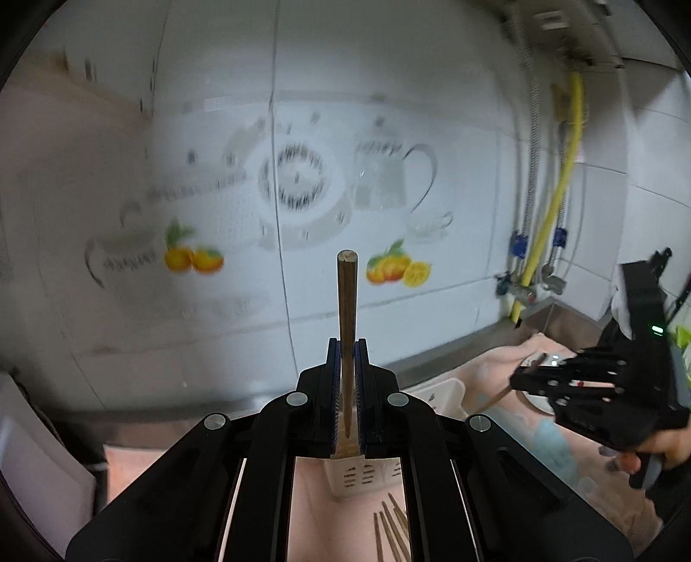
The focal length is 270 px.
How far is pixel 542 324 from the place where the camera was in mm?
549

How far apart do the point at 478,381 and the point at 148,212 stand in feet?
1.948

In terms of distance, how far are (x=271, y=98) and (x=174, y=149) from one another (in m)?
0.106

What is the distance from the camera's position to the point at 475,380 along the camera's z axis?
0.462 meters

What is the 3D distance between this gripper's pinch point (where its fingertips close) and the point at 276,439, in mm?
76

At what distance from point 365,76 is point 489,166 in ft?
0.745

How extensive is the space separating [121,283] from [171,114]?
0.600 feet

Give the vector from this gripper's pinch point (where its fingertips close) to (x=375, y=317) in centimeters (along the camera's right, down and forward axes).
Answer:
(3.7, 1.7, 22.4)

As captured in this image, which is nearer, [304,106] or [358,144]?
[304,106]

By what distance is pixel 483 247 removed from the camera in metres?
0.387

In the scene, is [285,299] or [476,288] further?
[476,288]

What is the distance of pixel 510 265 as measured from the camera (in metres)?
0.418

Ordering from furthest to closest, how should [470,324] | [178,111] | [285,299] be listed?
[470,324] → [285,299] → [178,111]

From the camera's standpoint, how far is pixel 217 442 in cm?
5.3

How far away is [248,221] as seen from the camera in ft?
0.814

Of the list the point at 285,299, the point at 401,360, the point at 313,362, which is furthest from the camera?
the point at 401,360

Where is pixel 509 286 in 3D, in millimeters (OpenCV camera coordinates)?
(294, 13, 422)

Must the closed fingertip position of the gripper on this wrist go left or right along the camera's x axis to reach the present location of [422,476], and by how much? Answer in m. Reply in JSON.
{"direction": "right", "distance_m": 0.017}

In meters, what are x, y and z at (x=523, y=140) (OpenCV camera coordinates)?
(0.304, -0.242, 0.341)

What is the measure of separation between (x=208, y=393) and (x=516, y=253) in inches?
20.71

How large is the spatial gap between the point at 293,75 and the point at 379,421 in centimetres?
28.7

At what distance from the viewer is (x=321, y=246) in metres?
0.288

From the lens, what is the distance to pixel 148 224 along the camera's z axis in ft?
0.676

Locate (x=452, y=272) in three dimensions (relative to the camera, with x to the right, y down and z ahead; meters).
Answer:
(0.156, -0.011, 0.378)

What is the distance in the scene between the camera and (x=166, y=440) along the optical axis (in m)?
0.269

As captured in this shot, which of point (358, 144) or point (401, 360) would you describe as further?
point (401, 360)

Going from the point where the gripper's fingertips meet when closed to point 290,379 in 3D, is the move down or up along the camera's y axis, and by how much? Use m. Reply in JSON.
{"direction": "down", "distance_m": 0.101}
